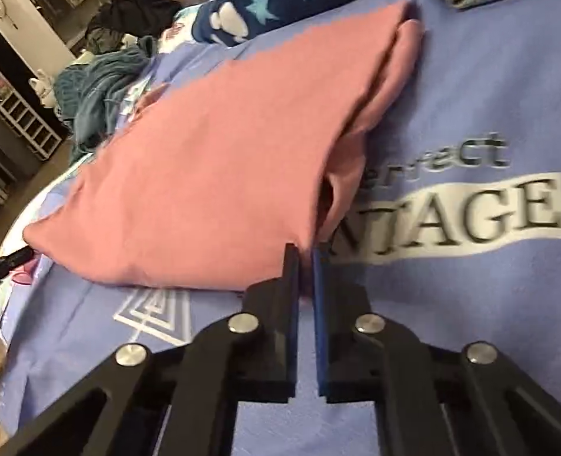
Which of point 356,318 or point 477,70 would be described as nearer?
point 356,318

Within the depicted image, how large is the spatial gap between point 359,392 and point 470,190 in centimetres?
11.6

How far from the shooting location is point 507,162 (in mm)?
145

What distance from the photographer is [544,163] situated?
0.13m

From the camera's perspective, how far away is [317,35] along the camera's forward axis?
31.7 cm

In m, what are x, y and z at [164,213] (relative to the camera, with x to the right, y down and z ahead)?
(-0.086, -0.008, 0.262)

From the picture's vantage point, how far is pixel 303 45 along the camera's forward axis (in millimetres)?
317

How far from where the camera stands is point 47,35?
2407 millimetres

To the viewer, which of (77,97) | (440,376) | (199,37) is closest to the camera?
(440,376)

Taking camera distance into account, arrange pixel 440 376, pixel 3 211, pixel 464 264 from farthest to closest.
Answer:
pixel 3 211, pixel 464 264, pixel 440 376

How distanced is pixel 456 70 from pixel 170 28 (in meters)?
1.28

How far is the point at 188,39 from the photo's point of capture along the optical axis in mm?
999

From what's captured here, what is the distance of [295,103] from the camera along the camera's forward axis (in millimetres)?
252

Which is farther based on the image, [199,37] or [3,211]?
[3,211]

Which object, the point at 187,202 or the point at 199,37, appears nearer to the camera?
the point at 187,202

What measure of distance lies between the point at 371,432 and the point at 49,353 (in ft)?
0.92

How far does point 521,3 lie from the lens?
199mm

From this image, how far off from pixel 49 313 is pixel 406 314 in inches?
13.04

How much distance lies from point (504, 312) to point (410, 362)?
2.78 inches

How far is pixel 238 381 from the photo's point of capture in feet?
0.24

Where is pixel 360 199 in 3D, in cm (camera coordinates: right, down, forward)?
(4.3, -1.5, 19.0)

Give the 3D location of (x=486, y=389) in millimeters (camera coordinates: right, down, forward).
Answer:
(40, 35, 59)

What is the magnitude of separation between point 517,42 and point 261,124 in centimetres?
19.6
